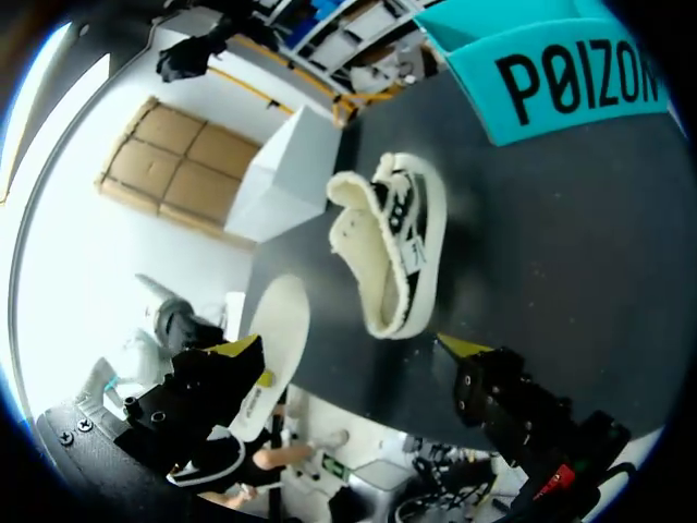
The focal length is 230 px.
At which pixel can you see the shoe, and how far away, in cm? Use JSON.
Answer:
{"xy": [402, 242], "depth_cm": 23.4}

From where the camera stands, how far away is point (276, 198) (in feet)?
1.555

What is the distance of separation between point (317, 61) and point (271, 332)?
243.4 centimetres

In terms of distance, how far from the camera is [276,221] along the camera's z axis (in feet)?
1.909

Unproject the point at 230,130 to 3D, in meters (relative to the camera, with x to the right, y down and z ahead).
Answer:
(-0.909, -0.979, 1.395)

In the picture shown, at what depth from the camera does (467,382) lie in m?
0.066

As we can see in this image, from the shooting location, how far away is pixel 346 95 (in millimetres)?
1828

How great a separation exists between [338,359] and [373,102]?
7.917 feet

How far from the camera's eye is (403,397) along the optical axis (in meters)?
0.243

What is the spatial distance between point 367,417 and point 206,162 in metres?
1.664

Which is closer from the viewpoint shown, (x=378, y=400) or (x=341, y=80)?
(x=378, y=400)

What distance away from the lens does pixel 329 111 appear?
6.439 feet

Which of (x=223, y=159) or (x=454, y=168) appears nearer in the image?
(x=454, y=168)

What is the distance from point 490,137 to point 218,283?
158.8 centimetres

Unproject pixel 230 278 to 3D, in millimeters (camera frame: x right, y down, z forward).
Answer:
(-812, 134, 1428)

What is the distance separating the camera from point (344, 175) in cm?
22.8

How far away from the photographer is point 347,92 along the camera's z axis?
6.486 feet
